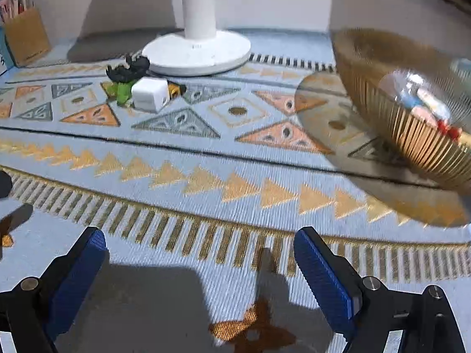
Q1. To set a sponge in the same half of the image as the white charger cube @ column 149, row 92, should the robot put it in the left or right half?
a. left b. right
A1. a

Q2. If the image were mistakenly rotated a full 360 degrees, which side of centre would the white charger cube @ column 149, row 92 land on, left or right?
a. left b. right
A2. a

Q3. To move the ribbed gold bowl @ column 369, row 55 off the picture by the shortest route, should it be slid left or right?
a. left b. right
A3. b

